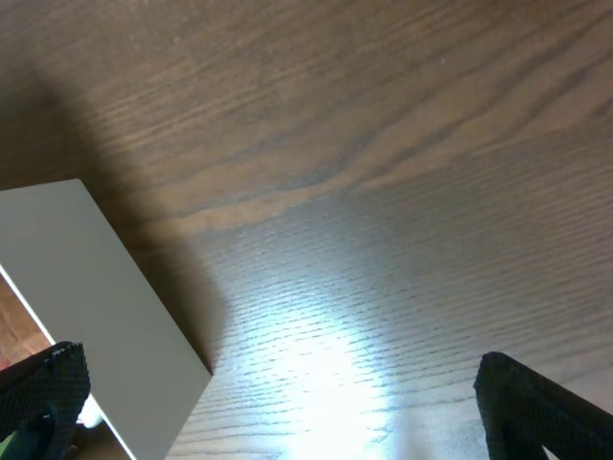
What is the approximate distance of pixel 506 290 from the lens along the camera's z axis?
0.924ft

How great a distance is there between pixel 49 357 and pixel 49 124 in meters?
0.275

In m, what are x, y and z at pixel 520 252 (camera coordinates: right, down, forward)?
(0.137, 0.014, 0.275)

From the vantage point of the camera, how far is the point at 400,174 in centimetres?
27.4

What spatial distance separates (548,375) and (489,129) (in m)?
0.170

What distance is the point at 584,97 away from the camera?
0.252 meters

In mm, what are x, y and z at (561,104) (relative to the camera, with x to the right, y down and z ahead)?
(151, -75, 254)

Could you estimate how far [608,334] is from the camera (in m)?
0.280

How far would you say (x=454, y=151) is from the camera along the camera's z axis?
0.267m

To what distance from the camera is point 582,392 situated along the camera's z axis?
0.951ft

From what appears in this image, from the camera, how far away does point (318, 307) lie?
11.80 inches

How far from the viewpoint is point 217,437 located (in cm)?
33.4

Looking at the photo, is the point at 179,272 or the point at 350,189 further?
the point at 179,272

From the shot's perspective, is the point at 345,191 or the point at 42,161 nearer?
the point at 345,191

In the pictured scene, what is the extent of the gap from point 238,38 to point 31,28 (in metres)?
0.154

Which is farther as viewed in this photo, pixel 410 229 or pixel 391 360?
pixel 391 360

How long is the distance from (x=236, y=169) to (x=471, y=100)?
0.512 ft

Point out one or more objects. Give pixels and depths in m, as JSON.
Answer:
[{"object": "container", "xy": [78, 294], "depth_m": 0.259}]
